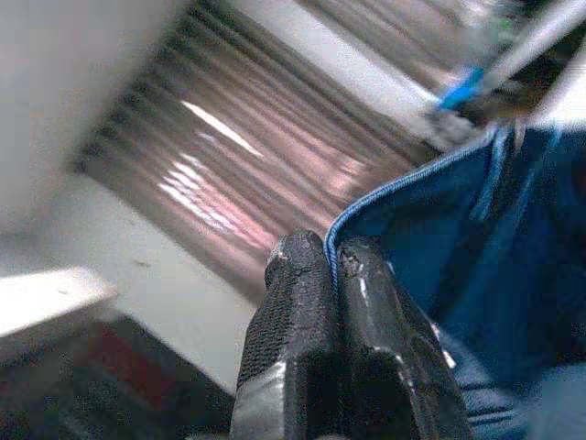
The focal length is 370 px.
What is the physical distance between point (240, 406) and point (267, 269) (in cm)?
3.0

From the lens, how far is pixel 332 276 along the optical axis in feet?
0.25

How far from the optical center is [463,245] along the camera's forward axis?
0.420ft

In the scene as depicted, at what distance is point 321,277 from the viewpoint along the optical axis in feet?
0.23

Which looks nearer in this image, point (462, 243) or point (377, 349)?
point (377, 349)

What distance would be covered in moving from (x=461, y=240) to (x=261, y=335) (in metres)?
0.09

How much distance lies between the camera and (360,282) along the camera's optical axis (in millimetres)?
70

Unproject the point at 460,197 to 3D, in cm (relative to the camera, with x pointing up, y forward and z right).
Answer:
(0.7, 11.5, 5.0)

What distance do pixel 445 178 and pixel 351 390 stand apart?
0.07 metres

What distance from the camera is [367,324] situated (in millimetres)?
61

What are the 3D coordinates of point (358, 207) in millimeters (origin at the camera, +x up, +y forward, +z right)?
(3, 91, 15)

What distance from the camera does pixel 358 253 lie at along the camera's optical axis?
77 mm

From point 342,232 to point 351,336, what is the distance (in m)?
0.03

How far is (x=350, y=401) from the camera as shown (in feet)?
0.20

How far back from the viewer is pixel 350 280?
72 millimetres

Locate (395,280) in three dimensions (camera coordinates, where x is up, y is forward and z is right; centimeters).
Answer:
(-1.2, 7.1, 1.9)

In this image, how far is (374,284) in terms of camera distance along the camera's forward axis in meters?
0.07
